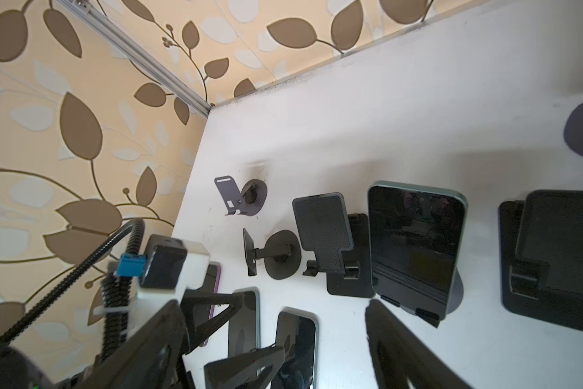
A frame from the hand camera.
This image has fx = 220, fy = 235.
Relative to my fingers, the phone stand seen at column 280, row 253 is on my right.
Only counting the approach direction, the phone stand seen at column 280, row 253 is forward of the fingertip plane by 0.240 metres.
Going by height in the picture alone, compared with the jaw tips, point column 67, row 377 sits lower.
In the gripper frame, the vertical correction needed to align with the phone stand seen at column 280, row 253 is 0.193 metres down.
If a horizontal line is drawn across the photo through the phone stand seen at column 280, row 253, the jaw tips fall below it.
